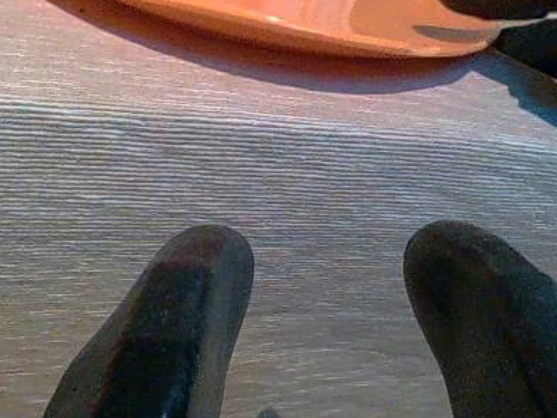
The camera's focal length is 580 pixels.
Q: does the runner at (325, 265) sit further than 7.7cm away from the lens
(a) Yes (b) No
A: a
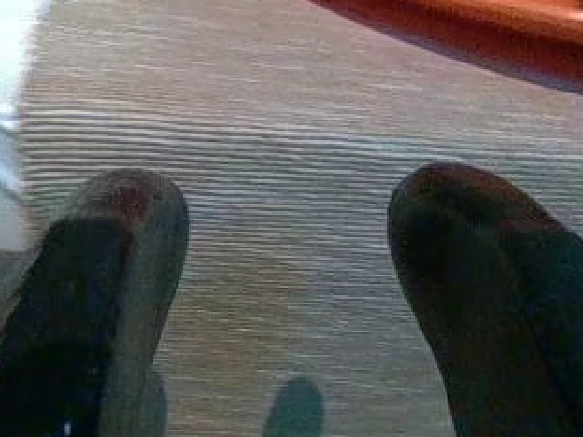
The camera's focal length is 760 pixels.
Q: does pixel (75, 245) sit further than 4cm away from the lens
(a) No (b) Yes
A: b
